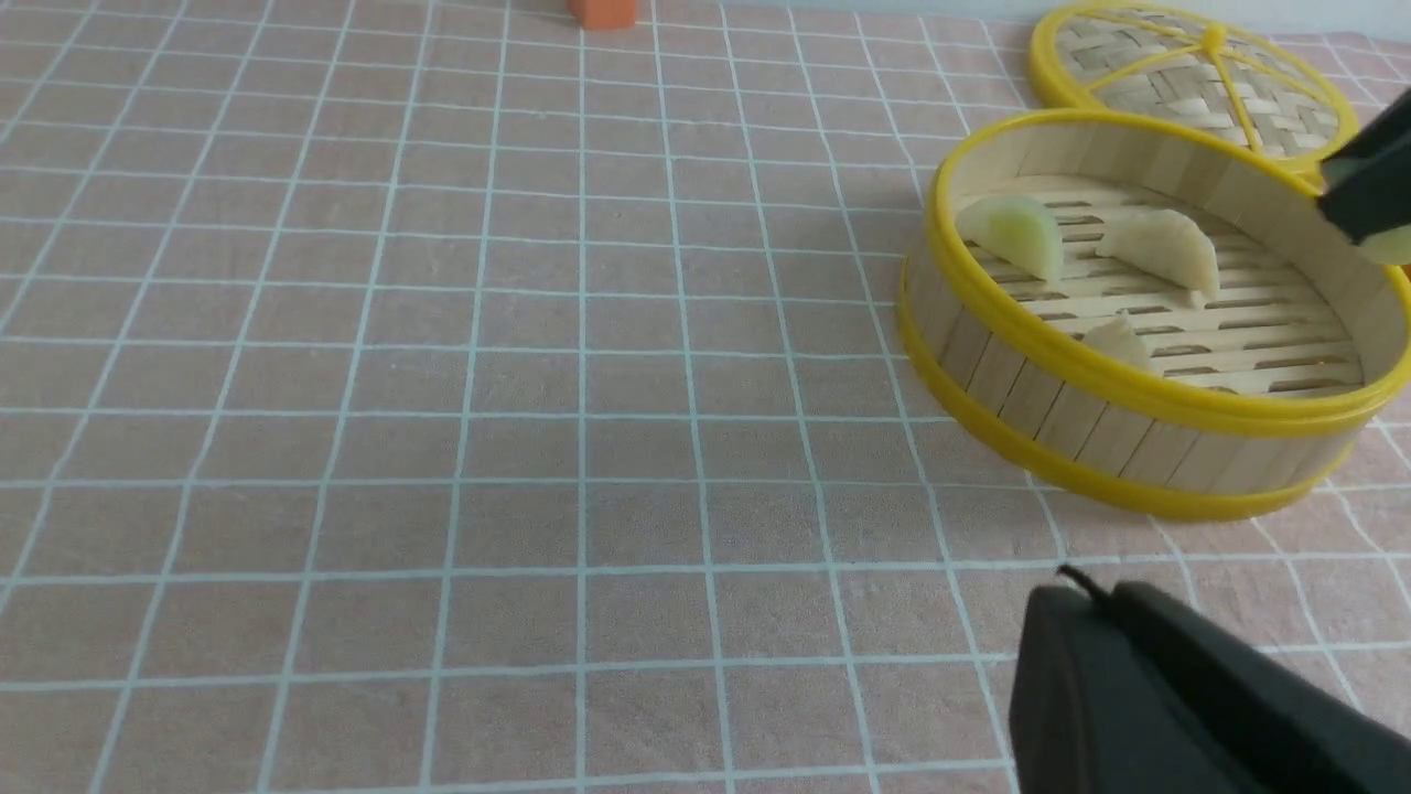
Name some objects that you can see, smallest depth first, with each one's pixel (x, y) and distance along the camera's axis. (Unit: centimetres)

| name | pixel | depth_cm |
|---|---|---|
| round bamboo steamer basket | [1108, 384] | 39.1 |
| white dumpling | [1116, 339] | 43.6 |
| white dumpling | [1019, 231] | 48.2 |
| white dumpling | [1166, 244] | 48.6 |
| round bamboo steamer basket | [1238, 87] | 64.0 |

